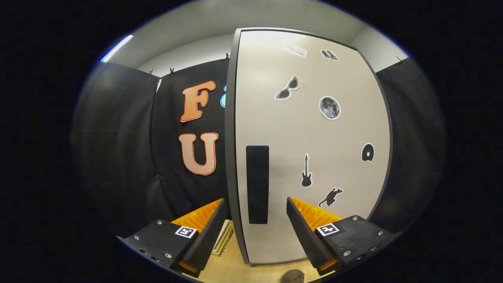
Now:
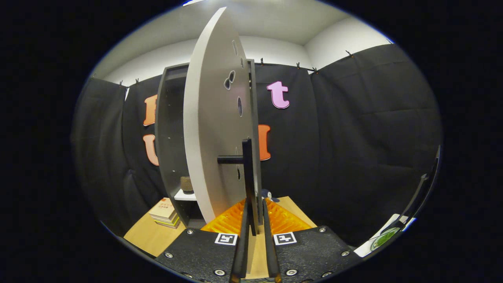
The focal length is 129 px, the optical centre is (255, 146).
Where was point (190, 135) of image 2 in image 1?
moved
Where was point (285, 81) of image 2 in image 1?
hidden
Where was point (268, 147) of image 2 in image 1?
hidden
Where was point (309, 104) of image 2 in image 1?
hidden
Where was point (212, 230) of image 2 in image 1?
on the gripper
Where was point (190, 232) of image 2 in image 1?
on the gripper
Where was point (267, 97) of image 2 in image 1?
hidden
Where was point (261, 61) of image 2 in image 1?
hidden
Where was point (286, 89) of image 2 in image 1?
hidden
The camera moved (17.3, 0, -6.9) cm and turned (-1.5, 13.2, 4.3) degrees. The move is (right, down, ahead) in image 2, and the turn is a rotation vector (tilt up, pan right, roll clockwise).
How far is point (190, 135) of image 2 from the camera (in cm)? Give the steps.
In image 1: it moved, so can't triangulate
Estimated depth: about 10.4 cm
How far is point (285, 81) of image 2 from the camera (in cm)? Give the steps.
In image 1: hidden, so can't triangulate
Estimated depth: about 90.1 cm
